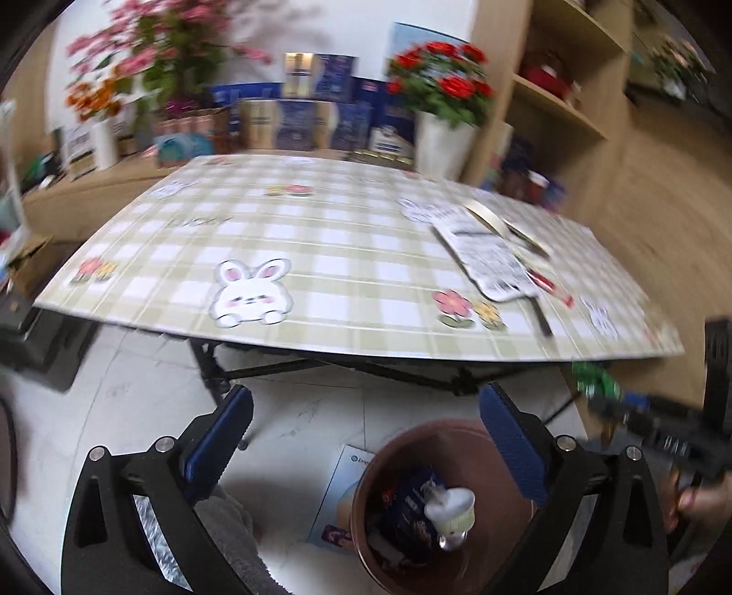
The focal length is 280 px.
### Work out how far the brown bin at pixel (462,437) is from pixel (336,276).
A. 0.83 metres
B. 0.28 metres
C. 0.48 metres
B.

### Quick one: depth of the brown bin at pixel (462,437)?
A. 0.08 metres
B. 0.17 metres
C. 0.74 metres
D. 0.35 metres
D.

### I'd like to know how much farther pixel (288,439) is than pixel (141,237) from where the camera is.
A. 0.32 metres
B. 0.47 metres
A.

